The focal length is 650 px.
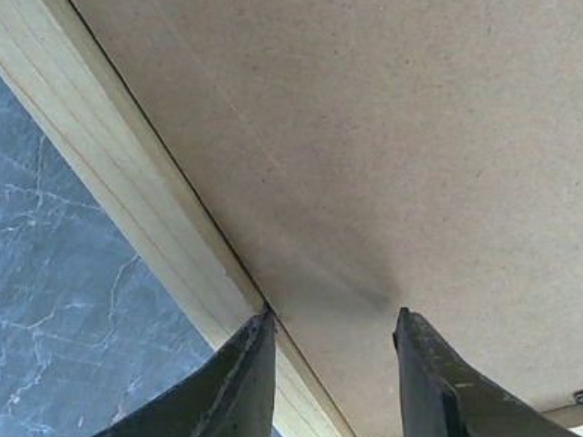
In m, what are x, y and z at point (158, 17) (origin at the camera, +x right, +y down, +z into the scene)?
(-0.023, -0.035, 0.116)

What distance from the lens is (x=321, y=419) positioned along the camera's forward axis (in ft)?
0.568

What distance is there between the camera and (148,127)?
0.420 feet

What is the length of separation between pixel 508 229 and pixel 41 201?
0.342 ft

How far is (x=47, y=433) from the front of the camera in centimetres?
20.5

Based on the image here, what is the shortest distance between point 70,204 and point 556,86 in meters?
0.107

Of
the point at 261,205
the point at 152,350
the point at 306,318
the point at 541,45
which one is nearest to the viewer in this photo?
the point at 541,45

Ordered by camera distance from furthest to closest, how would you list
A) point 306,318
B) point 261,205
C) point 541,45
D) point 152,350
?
1. point 152,350
2. point 306,318
3. point 261,205
4. point 541,45

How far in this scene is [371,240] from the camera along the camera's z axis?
143 mm

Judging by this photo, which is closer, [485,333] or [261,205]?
[261,205]

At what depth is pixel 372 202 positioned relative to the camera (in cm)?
13.7

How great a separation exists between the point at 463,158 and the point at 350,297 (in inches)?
1.73

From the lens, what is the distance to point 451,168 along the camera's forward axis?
13.1cm

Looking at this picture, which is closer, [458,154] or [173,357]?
[458,154]

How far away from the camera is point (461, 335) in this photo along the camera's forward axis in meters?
0.160

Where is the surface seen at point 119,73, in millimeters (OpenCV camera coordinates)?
(-31, -26, 123)

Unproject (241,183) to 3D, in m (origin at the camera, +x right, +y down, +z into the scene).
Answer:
(-0.010, -0.007, 0.136)

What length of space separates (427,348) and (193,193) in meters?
0.057

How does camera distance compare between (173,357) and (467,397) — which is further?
(173,357)

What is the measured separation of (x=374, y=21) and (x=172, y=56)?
0.120 feet

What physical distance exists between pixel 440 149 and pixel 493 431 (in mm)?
65

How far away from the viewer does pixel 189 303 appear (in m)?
0.148

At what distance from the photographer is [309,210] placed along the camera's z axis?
138mm
